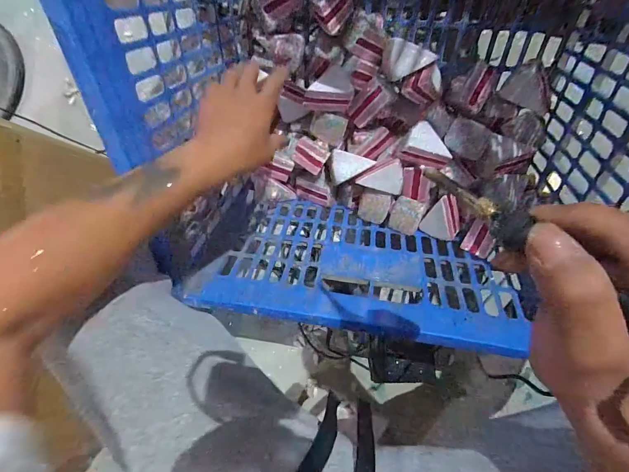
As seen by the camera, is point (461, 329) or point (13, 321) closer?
point (13, 321)

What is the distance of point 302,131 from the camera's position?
26.54 inches

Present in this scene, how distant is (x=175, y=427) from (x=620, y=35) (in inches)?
28.86

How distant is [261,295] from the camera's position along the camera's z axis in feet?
1.721

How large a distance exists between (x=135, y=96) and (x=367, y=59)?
40.5 cm

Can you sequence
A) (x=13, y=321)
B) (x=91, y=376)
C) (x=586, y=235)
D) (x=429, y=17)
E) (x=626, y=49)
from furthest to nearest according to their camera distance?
(x=429, y=17), (x=626, y=49), (x=91, y=376), (x=13, y=321), (x=586, y=235)

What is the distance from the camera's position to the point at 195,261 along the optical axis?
21.24 inches

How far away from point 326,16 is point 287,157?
0.823 ft

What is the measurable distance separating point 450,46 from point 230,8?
1.292 feet

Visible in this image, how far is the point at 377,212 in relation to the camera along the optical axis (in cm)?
64.9

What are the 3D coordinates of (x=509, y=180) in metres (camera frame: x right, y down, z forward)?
(0.352, -0.101, 0.591)

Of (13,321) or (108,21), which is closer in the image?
(13,321)

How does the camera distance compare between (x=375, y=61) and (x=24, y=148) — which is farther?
(x=375, y=61)

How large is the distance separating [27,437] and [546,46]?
806 millimetres

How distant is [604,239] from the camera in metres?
0.157

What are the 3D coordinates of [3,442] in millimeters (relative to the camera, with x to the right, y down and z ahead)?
(-165, 110, 174)

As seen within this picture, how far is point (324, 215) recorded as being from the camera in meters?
0.682

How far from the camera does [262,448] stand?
0.366 meters

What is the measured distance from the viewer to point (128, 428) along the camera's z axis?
330mm

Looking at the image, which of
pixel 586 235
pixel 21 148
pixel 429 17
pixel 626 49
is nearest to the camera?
pixel 586 235

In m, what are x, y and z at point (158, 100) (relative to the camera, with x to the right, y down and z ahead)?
(-0.195, -0.170, 0.410)

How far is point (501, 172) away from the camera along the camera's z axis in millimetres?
578

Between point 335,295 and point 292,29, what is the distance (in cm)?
47.5
